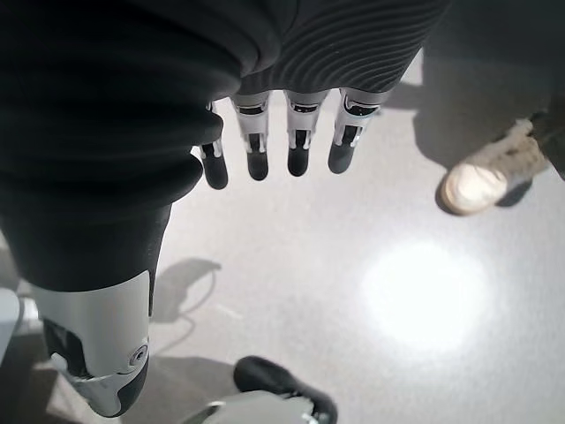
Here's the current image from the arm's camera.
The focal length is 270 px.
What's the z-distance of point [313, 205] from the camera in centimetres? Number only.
58
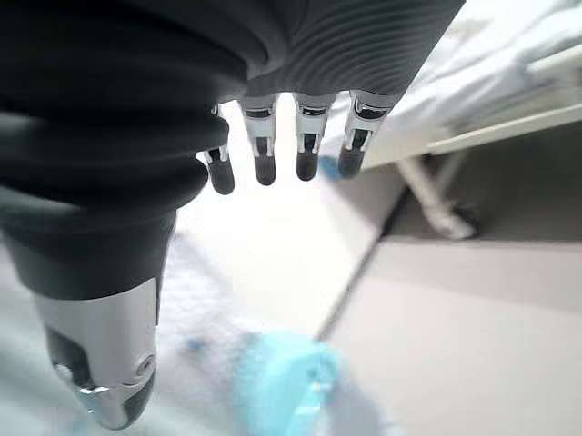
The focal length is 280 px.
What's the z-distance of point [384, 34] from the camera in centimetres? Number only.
7
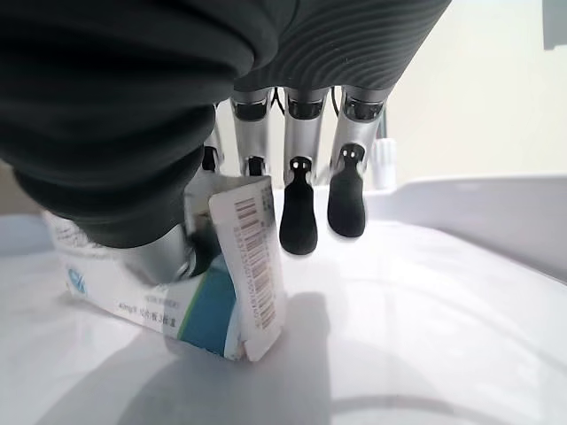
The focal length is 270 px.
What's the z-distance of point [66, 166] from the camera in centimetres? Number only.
4
